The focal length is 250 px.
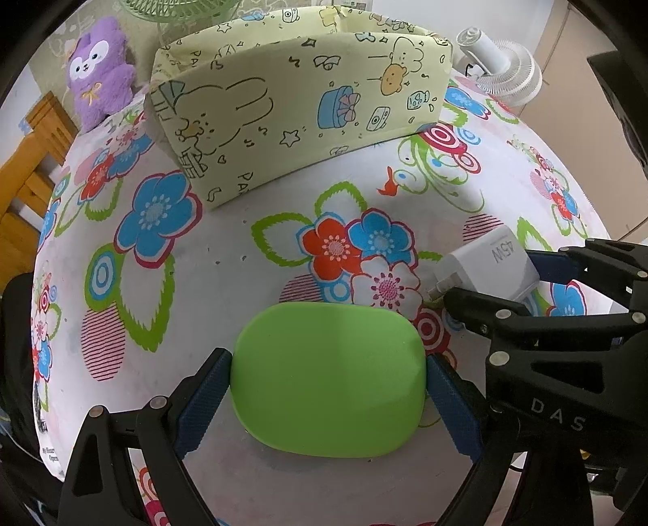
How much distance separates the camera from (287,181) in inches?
6.30

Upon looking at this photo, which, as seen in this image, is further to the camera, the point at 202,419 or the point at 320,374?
the point at 320,374

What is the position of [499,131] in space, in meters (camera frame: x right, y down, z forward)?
(0.213, -0.186, 0.207)

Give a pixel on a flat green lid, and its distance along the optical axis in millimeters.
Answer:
(328, 380), 103 millimeters

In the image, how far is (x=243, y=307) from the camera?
13.1 cm

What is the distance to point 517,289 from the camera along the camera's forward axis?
0.364ft

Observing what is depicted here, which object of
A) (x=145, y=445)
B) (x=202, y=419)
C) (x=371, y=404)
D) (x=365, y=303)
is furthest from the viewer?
(x=365, y=303)

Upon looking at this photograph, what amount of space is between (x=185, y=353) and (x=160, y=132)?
11.9 centimetres

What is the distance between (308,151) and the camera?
147 mm

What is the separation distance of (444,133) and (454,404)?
0.235m

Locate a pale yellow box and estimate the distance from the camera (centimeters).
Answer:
(300, 105), 11.0 centimeters

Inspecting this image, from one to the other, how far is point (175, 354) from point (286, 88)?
0.157 meters

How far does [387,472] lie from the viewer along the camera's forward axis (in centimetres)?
10.2

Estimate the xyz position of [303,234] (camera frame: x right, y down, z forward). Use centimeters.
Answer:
(-1.4, -2.8, 14.7)

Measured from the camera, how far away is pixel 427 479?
0.326ft

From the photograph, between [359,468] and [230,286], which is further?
[230,286]

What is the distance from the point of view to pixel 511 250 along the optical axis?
119 mm

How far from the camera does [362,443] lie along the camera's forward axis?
9.4cm

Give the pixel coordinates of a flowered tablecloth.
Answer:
[227,283]

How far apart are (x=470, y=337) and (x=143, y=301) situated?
20.6cm
